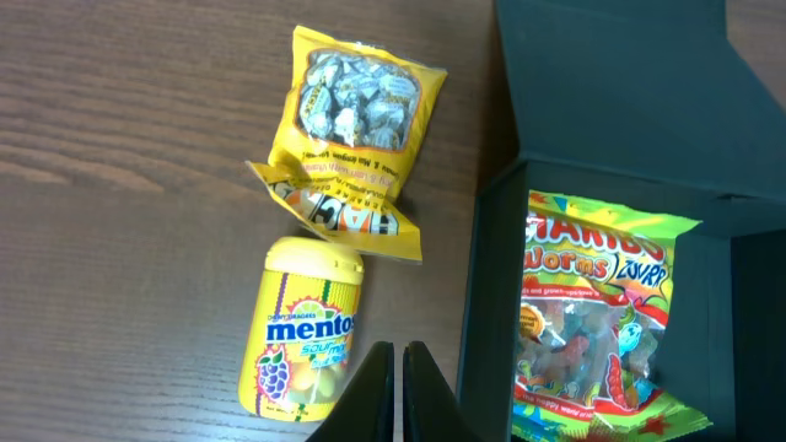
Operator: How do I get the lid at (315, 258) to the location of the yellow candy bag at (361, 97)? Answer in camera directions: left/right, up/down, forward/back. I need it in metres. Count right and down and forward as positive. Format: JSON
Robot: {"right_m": 0.021, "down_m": -0.099, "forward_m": 0.045}
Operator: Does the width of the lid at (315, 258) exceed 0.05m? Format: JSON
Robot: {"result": false}
